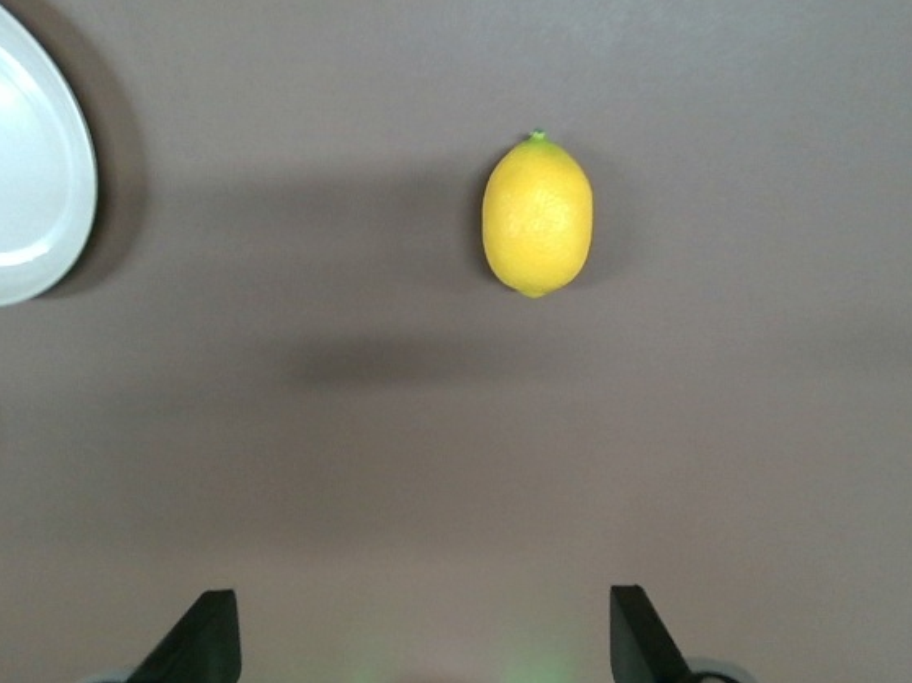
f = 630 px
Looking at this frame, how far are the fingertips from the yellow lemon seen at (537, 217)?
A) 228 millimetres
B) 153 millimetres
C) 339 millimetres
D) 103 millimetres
A
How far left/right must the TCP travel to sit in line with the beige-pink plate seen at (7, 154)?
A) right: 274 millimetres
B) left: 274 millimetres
B
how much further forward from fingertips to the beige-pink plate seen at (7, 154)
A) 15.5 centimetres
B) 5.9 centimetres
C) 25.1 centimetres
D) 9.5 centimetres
C
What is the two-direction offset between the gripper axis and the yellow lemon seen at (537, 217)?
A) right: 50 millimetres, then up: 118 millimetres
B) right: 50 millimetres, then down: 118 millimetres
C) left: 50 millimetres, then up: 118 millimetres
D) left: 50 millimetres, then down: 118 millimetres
A
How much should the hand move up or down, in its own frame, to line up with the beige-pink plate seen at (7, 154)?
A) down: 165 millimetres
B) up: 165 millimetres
B
